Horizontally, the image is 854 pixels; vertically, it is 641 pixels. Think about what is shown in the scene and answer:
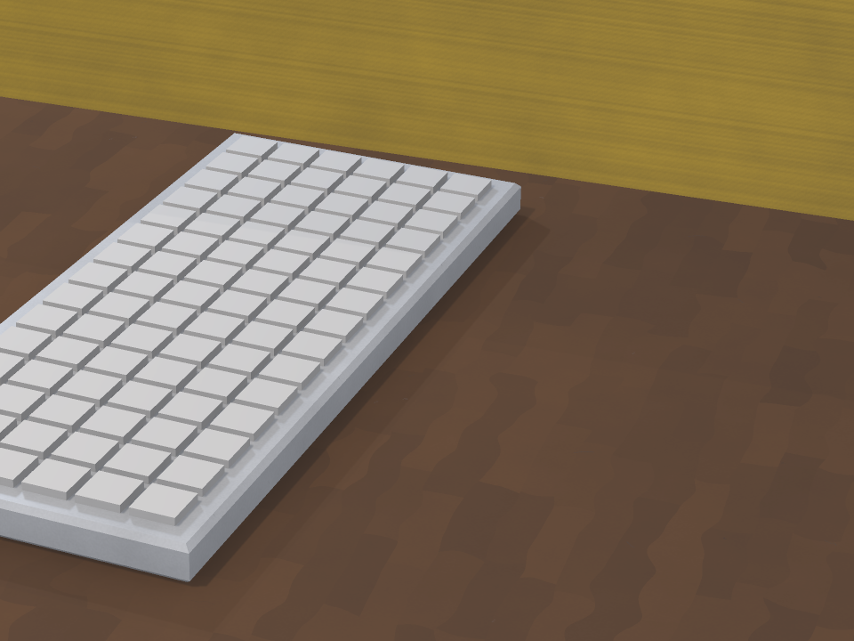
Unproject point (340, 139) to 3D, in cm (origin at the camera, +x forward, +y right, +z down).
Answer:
(133.8, -4.7, -9.9)

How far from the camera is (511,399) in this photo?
33.96 inches

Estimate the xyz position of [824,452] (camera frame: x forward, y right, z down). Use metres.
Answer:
(0.834, 0.135, 0.045)

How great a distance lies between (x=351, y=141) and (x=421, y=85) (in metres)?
0.055

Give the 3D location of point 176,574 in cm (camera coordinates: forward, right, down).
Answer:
(75.2, -7.7, 7.8)

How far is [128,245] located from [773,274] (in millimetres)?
250

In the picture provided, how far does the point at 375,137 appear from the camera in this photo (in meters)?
1.331

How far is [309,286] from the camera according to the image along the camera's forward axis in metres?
0.901

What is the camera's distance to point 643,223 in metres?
0.997

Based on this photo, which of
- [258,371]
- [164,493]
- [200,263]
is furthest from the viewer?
[200,263]

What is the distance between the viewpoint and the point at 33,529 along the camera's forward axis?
76.6 centimetres

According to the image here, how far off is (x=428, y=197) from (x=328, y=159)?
2.00 inches

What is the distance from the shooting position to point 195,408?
0.817m

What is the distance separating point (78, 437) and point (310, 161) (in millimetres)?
243

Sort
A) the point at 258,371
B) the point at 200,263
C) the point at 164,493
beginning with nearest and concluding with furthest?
1. the point at 164,493
2. the point at 258,371
3. the point at 200,263

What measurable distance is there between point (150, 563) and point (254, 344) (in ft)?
0.414

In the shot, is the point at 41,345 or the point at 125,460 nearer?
the point at 125,460

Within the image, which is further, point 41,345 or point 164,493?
point 41,345

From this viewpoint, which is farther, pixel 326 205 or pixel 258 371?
pixel 326 205

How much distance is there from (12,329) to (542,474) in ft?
0.645

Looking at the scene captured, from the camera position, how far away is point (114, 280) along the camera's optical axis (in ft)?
2.956

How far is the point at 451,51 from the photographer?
129.5cm

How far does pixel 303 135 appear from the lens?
1344 mm
